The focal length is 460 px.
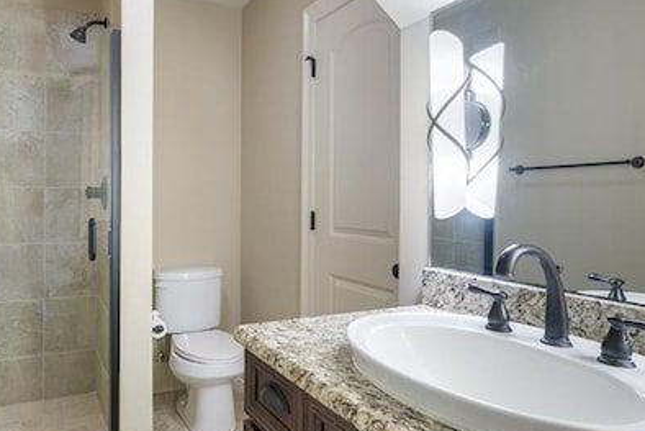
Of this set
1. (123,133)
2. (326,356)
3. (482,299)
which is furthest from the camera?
(123,133)

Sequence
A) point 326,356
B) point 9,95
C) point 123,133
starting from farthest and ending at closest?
point 9,95, point 123,133, point 326,356

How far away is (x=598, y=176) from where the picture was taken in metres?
1.05

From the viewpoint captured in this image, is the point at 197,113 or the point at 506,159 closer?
the point at 506,159

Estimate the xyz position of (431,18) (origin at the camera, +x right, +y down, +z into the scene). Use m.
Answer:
(0.30, -0.57, 1.36)

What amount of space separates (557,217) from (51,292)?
2.42m

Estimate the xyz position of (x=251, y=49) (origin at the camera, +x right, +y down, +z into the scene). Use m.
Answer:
(-0.44, -1.00, 2.72)

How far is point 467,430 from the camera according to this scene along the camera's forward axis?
1.99 ft

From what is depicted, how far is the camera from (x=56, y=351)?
2.40 m

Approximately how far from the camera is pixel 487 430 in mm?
588

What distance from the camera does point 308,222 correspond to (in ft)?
7.35

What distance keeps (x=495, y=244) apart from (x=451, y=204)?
6.4 inches

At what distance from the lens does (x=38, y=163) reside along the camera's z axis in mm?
2333

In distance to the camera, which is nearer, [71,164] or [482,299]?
[482,299]

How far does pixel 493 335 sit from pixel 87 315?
2218mm

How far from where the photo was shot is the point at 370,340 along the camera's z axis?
90 centimetres

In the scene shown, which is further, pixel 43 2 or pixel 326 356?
pixel 43 2

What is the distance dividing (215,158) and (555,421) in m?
2.47

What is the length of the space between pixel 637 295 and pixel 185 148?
2.27 meters

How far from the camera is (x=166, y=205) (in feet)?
8.55

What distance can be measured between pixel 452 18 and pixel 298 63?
1096 mm

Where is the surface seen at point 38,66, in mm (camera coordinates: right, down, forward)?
(-1537, -806, 2305)

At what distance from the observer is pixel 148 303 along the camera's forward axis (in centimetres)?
185
